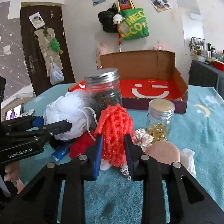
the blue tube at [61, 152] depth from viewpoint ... 6.9 in
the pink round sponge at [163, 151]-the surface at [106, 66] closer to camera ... The pink round sponge at [163, 151]
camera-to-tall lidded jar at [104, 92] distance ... 6.2 in
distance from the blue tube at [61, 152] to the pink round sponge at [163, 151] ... 6.9 in
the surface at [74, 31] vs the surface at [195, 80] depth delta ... 16.9 in
